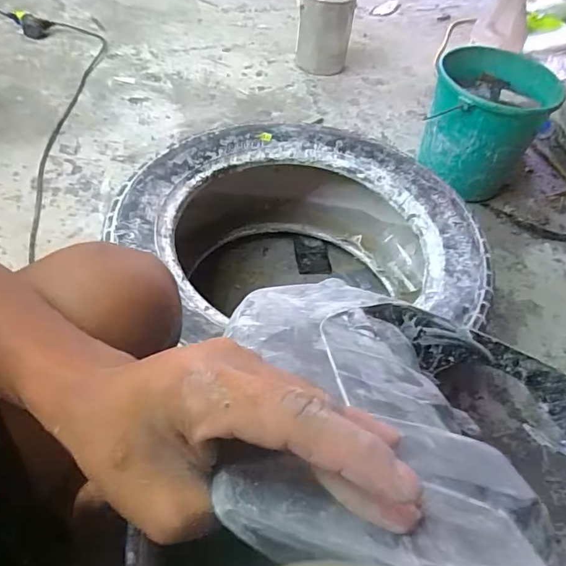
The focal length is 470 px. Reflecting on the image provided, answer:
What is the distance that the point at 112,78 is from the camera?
1.428 m

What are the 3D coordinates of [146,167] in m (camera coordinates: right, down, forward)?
(-0.221, -0.183, 0.786)

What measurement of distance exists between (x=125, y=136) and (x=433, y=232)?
845 mm

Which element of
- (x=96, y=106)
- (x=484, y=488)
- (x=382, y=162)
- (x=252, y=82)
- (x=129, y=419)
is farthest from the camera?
(x=252, y=82)

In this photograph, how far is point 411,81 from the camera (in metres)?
1.633

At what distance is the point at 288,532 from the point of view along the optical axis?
159 millimetres

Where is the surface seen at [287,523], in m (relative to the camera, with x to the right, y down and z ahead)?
(0.002, 0.087, 0.162)

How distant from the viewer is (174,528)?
0.559 feet

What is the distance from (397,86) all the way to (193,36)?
707mm

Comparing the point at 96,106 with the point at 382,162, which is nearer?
the point at 382,162

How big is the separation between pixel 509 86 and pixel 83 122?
107.3cm

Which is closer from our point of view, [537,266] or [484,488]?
[484,488]

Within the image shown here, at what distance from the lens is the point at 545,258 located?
1.082m

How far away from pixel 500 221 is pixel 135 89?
1.057 m

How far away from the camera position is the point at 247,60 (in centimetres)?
160.1

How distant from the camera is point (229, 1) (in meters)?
1.900

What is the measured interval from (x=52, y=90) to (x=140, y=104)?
25.9cm

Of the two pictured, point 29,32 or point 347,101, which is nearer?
point 347,101

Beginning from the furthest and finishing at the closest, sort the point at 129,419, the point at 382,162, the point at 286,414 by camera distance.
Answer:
the point at 382,162
the point at 129,419
the point at 286,414

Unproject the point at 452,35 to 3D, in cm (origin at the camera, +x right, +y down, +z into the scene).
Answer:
(66.6, -95.6, 192.8)

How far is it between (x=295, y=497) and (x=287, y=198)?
0.890 meters

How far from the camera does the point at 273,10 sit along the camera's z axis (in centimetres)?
184.6

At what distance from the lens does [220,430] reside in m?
0.157
